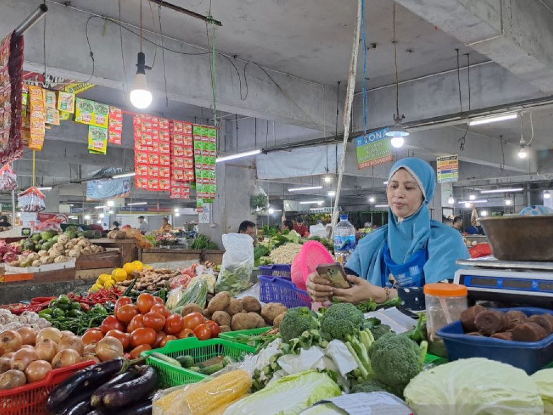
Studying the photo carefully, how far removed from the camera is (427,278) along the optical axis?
9.13ft

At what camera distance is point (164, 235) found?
14613mm

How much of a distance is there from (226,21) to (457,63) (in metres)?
4.71

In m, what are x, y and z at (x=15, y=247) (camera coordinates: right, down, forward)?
(-4.69, 0.72, 7.42)

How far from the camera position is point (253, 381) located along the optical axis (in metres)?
1.50

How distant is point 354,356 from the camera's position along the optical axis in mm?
1323

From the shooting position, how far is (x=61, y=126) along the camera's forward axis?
11121 mm

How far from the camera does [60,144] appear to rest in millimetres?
13916

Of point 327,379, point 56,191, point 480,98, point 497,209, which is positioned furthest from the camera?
point 497,209

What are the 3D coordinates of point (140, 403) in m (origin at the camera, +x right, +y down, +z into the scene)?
(-0.66, 0.95, 2.02)

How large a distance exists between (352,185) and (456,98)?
51.4ft

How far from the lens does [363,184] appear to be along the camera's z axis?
2465cm

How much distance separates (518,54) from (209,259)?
6.48m

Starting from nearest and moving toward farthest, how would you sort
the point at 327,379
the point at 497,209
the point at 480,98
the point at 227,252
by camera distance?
the point at 327,379, the point at 227,252, the point at 480,98, the point at 497,209

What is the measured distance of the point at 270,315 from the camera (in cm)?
318

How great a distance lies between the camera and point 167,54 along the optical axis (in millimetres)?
7035

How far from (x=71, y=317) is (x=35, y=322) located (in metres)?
0.33

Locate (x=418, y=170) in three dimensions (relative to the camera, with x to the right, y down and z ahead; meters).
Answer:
(0.97, -0.25, 2.90)

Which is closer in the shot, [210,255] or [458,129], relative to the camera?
[210,255]

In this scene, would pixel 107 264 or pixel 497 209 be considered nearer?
pixel 107 264

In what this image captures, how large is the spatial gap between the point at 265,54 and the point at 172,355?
6589mm

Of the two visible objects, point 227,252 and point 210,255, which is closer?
point 227,252

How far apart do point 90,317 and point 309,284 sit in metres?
2.21
